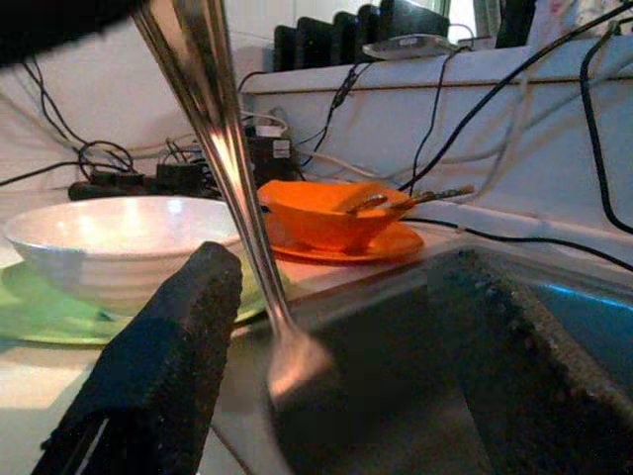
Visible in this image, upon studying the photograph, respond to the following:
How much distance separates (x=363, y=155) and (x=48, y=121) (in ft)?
1.82

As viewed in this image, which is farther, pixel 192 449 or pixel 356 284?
pixel 356 284

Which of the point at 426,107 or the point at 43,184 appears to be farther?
the point at 43,184

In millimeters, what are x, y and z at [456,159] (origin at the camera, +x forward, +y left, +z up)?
(534, -190, 100)

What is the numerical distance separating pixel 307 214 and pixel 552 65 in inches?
12.46

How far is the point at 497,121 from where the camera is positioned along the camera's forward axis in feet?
1.60

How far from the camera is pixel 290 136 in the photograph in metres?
0.82

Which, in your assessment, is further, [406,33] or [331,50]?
[331,50]

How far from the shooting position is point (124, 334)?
6.4cm

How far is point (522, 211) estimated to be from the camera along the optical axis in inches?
19.55

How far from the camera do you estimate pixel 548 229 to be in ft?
1.54

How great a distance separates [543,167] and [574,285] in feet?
0.50

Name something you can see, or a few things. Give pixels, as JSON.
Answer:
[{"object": "spoon", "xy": [224, 158]}]

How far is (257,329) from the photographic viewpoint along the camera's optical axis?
284 mm

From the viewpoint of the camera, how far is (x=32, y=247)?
8.18 inches

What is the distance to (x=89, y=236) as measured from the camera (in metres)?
0.31

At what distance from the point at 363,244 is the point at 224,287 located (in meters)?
0.36

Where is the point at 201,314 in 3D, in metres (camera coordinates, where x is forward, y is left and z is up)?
(0.074, 0.021, -0.015)
